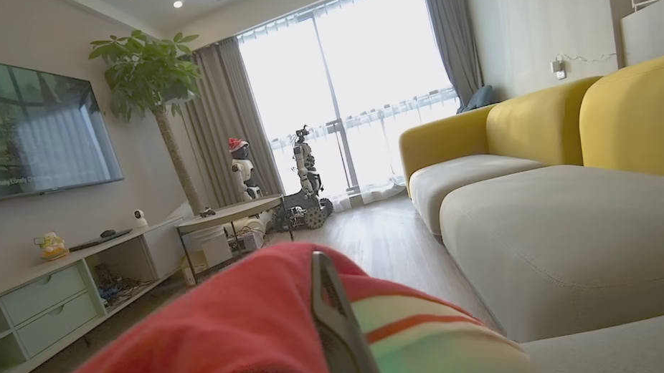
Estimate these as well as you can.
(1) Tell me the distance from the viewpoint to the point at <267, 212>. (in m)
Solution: About 3.63 meters
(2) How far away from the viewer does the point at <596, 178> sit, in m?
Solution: About 1.17 meters
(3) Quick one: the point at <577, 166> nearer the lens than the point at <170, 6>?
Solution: Yes
